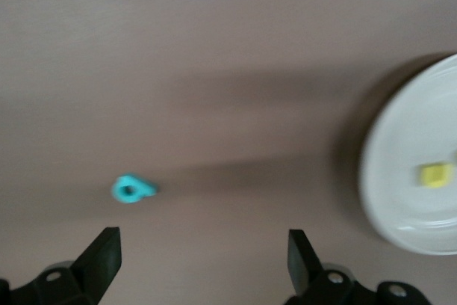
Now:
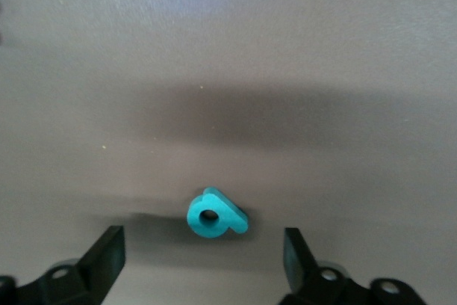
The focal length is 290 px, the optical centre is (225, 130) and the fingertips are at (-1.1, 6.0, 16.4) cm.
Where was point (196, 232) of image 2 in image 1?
[123, 201]
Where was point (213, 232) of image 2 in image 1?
[134, 198]
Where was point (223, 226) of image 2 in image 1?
[140, 194]
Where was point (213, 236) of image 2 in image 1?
[134, 201]
